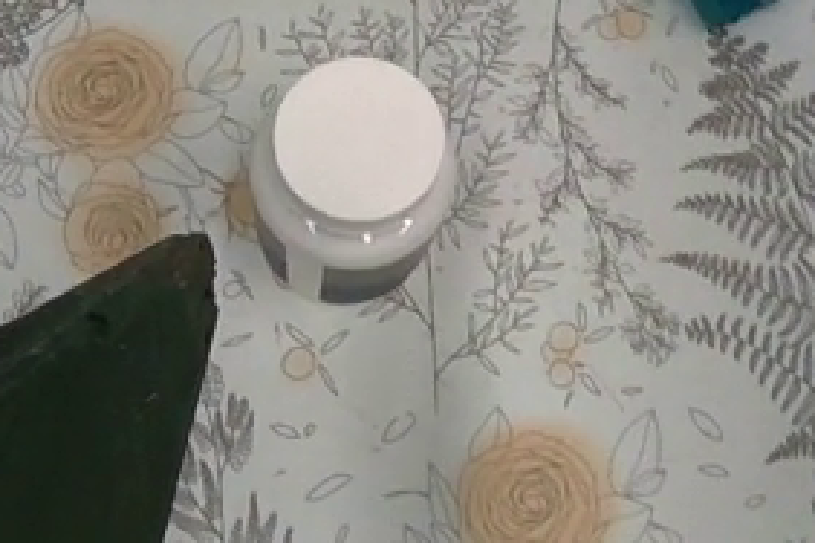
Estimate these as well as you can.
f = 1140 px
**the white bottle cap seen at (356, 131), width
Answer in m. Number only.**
0.038

